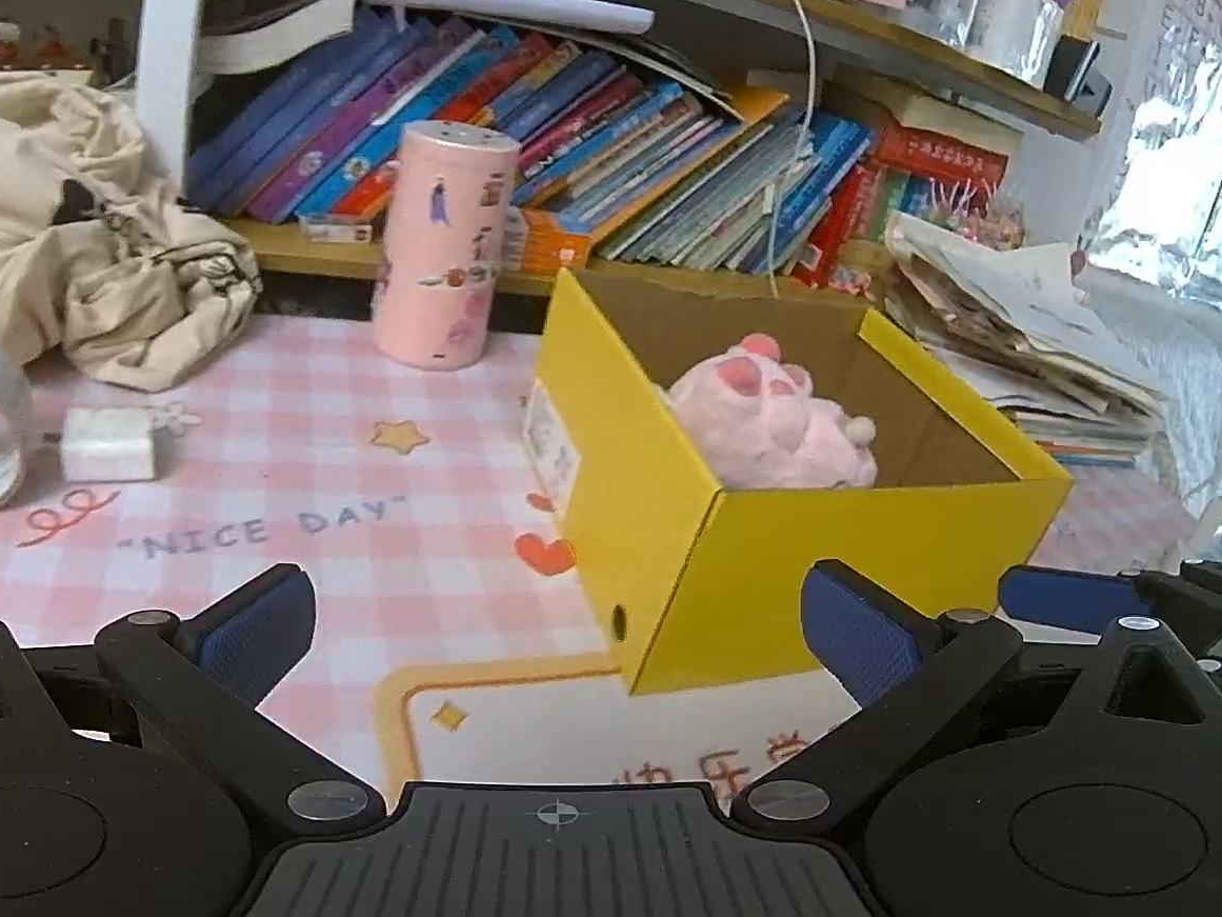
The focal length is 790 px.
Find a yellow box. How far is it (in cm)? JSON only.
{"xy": [780, 570], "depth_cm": 31.2}
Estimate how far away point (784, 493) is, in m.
0.29
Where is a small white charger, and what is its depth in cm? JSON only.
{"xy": [108, 444], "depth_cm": 35.7}
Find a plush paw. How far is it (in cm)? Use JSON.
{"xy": [770, 411], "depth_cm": 34.6}
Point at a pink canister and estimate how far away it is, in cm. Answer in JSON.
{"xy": [443, 247], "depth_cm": 51.0}
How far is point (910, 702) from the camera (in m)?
0.07
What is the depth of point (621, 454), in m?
0.36
